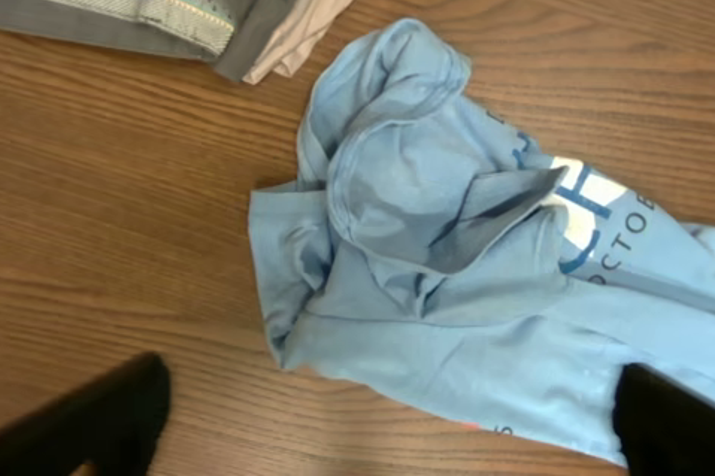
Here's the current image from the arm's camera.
how far r the fingers from the light blue T-shirt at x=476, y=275
A rough figure will do. Answer: 9 inches
